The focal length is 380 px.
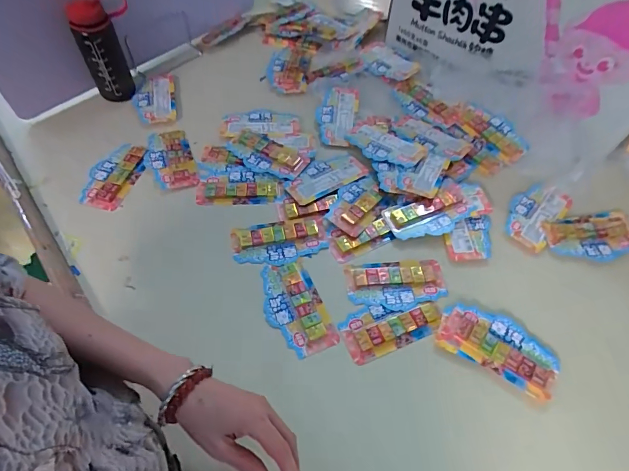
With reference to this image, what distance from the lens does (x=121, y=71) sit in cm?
74.3

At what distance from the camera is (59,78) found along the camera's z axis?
2.171ft

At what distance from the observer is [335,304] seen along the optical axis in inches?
21.34

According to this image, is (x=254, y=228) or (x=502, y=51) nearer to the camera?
(x=254, y=228)

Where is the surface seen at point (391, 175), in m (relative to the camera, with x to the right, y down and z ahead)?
(0.131, -0.103, 0.648)

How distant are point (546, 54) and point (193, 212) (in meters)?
0.628

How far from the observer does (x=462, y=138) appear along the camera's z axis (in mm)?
721

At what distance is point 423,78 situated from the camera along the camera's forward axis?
0.790 m

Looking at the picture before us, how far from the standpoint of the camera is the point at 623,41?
1.806 feet

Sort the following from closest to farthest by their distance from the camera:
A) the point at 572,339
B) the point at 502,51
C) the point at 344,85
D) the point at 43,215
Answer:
the point at 572,339 < the point at 43,215 < the point at 502,51 < the point at 344,85

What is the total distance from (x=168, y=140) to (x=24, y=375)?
55.6 centimetres

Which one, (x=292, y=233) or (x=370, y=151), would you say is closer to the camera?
(x=292, y=233)

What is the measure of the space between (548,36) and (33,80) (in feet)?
2.789

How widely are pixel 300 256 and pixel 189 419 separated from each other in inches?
11.45

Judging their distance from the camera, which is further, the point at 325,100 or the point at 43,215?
the point at 325,100

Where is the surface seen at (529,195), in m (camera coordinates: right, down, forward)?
(0.366, -0.068, 0.649)

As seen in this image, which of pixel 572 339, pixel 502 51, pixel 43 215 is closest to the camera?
pixel 572 339

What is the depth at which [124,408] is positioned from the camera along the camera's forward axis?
346 millimetres

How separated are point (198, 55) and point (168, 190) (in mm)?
434

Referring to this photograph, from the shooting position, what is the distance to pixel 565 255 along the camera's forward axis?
0.588 meters

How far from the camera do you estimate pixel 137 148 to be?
687 mm

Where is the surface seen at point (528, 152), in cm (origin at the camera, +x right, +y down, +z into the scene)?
(38.5, -15.1, 68.6)

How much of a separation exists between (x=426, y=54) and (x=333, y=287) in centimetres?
55.8
